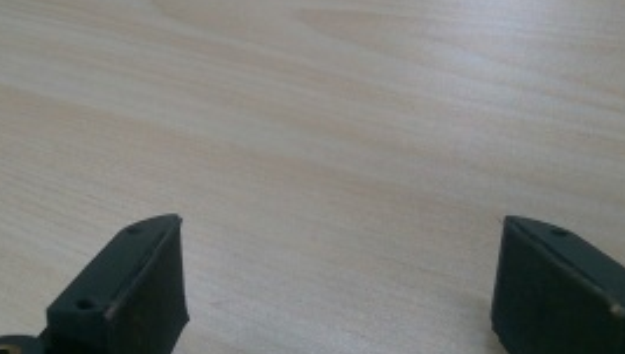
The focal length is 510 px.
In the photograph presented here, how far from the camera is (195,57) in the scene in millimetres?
183

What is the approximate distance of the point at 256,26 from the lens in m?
0.190

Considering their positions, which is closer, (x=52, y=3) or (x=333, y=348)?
(x=333, y=348)

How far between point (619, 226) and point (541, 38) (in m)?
0.071

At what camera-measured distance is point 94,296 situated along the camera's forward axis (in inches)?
2.58

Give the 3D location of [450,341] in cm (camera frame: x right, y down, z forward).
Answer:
(3.0, 3.6, 11.0)

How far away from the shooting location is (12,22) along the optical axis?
215 mm

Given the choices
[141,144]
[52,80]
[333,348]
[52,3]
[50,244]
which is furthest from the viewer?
[52,3]

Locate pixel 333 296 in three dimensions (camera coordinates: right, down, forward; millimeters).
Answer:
(5, 28, 119)

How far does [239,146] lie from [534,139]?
8.3 centimetres

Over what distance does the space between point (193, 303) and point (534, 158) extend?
0.097 m

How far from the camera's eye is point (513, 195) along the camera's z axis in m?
0.132

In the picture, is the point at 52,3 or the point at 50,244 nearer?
the point at 50,244

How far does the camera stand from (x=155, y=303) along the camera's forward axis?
79 millimetres

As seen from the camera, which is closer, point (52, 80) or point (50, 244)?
point (50, 244)

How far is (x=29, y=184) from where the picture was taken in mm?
154

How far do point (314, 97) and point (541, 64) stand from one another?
0.070 meters

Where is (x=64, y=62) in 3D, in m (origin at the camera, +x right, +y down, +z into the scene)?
(-0.094, -0.043, 0.192)

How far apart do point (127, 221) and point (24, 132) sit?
61 mm

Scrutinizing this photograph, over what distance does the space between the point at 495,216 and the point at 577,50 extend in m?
0.069

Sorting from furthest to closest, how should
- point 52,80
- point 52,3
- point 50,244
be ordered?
point 52,3, point 52,80, point 50,244

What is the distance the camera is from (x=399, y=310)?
0.379 feet

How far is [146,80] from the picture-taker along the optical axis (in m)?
0.179
